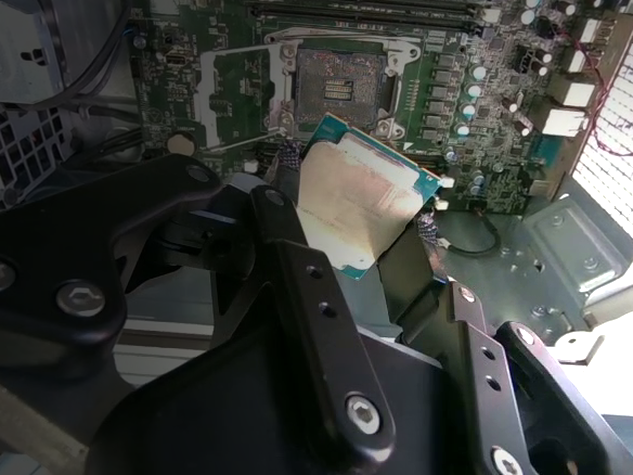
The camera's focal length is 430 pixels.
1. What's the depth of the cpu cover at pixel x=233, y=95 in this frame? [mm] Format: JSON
{"estimate_mm": 301}
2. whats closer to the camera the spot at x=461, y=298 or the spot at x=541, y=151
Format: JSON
{"estimate": "spot at x=461, y=298"}
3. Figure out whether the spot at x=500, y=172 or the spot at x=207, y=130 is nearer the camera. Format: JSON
{"estimate": "spot at x=207, y=130"}
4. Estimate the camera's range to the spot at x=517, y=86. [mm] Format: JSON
{"estimate_mm": 292}
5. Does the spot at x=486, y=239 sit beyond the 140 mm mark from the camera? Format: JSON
{"estimate": true}
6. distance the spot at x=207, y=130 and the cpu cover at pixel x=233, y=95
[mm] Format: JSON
{"estimate_mm": 54}
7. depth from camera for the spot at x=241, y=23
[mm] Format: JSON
{"estimate_mm": 274}
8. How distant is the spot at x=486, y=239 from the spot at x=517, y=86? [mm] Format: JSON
{"estimate_mm": 110}
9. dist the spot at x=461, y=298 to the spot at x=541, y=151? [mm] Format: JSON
{"estimate_mm": 251}
